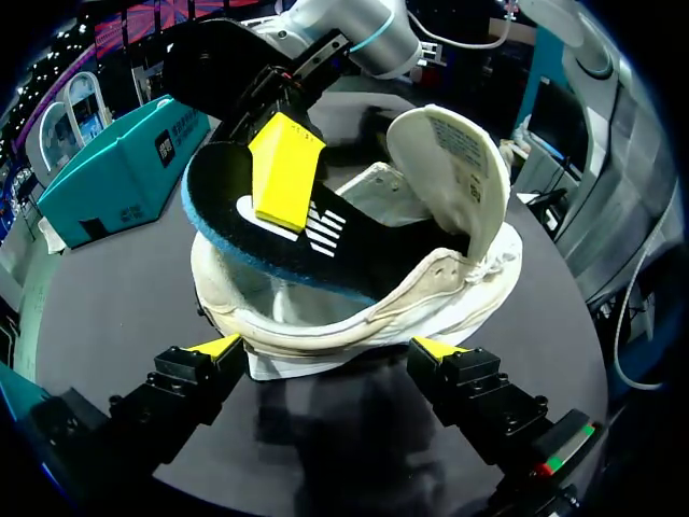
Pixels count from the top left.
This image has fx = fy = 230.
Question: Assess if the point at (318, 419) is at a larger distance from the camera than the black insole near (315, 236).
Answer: yes

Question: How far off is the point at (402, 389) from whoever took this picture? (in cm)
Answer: Approximately 15.3 centimeters.

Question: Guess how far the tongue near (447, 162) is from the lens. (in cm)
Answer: Its depth is about 9.7 centimeters.

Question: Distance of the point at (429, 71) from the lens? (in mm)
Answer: About 3328 millimeters from the camera.

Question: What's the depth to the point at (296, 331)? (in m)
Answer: Estimated at 0.100 meters.

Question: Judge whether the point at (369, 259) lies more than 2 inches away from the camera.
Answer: yes

